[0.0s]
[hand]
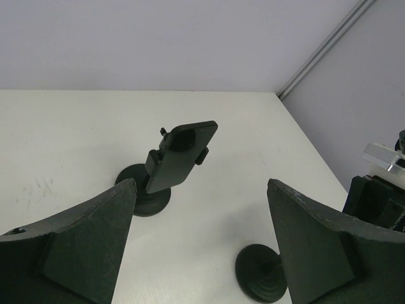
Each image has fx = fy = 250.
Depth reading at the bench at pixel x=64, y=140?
The camera sees the bench at pixel x=64, y=140 at a depth of 48.4 cm.
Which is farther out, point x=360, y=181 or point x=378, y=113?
Between point x=360, y=181 and point x=378, y=113, the one lying at greater depth is point x=378, y=113.
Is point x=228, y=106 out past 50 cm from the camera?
Yep
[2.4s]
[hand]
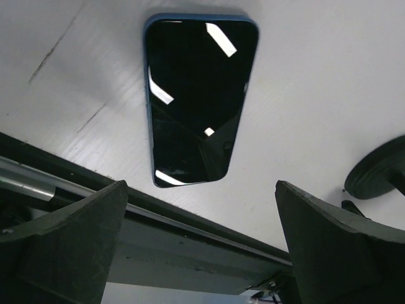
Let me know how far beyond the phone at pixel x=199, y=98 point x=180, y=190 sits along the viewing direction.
Along the depth axis, point x=180, y=190 lies beyond the phone at pixel x=199, y=98 by 7.4 cm.
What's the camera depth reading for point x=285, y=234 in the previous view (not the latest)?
In camera coordinates, point x=285, y=234 in the previous view (not the latest) has a depth of 11.6 cm.
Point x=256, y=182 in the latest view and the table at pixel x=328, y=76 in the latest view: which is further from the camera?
Depth comparison of point x=256, y=182 in the latest view and the table at pixel x=328, y=76 in the latest view: the farther is point x=256, y=182 in the latest view.
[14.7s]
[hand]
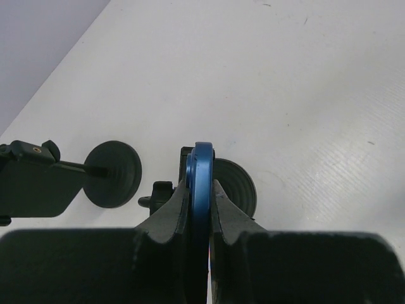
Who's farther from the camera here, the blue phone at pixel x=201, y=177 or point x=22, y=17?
Looking at the blue phone at pixel x=201, y=177 and point x=22, y=17, the one further back is point x=22, y=17.
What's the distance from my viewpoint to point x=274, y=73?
Along the camera's viewing axis, point x=274, y=73 is 36.3 cm out.
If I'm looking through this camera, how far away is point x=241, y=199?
Point x=241, y=199 is at a depth of 32.6 cm.
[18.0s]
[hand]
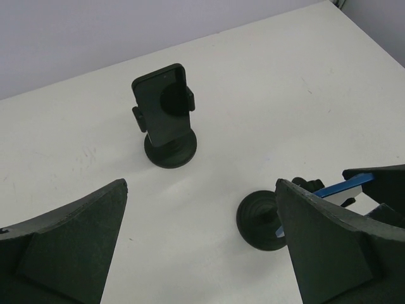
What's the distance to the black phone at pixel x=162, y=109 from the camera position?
The black phone at pixel x=162, y=109 lies at roughly 35.1 cm from the camera.
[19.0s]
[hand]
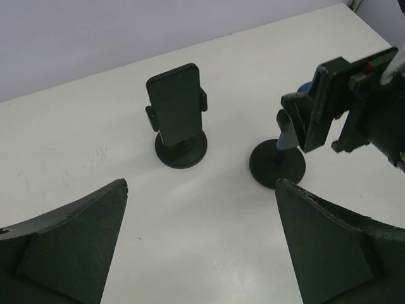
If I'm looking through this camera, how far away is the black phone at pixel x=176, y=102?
The estimated depth of the black phone at pixel x=176, y=102 from the camera is 34.1 cm.
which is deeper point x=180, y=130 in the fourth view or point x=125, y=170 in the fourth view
Depth comparison of point x=180, y=130 in the fourth view and point x=125, y=170 in the fourth view: the farther is point x=125, y=170 in the fourth view.
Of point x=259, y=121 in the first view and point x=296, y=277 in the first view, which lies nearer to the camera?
Of point x=259, y=121 in the first view and point x=296, y=277 in the first view, the one in front from the camera's view is point x=296, y=277 in the first view.
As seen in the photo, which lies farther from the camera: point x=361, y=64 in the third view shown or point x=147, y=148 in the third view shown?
Comparing point x=147, y=148 in the third view shown and point x=361, y=64 in the third view shown, the more distant object is point x=147, y=148 in the third view shown.
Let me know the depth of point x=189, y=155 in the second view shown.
The z-distance from the camera to point x=189, y=155 in the second view shown is 21.2 cm.
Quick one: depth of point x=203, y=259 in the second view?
The scene depth at point x=203, y=259 in the second view is 37.8 cm.
